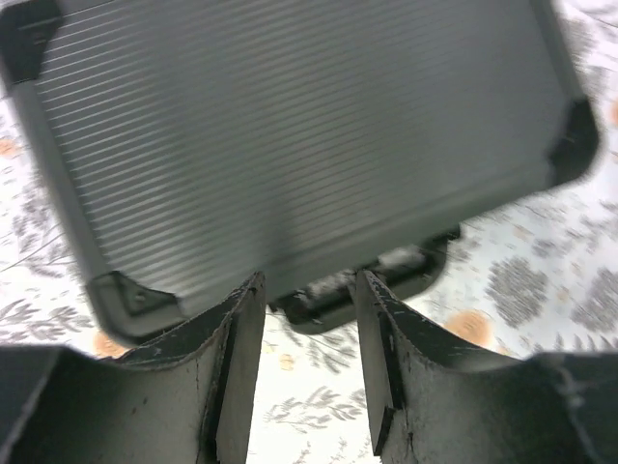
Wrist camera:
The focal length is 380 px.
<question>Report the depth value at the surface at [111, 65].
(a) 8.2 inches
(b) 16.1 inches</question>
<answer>(a)</answer>
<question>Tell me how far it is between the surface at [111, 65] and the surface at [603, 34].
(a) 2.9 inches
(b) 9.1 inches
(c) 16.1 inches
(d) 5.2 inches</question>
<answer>(c)</answer>
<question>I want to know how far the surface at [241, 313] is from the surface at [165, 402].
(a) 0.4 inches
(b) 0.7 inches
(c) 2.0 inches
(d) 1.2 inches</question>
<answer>(c)</answer>
